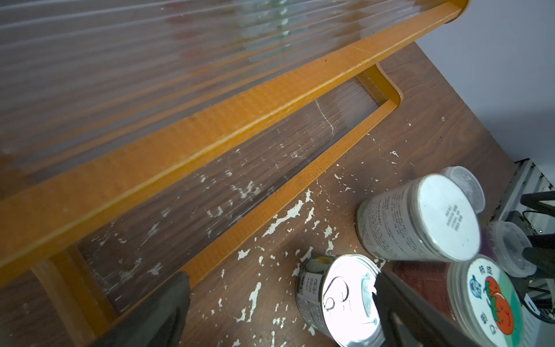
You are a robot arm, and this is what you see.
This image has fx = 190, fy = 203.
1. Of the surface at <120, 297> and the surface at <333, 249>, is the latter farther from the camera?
yes
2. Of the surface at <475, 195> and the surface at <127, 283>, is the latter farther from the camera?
no
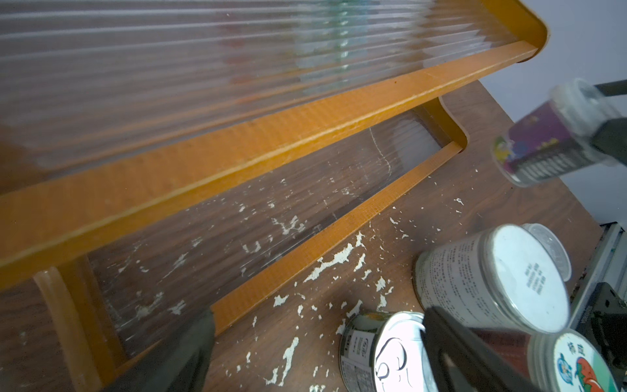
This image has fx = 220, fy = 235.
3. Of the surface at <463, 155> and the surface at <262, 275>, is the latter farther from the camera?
no
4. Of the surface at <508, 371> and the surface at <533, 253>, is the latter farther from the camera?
yes
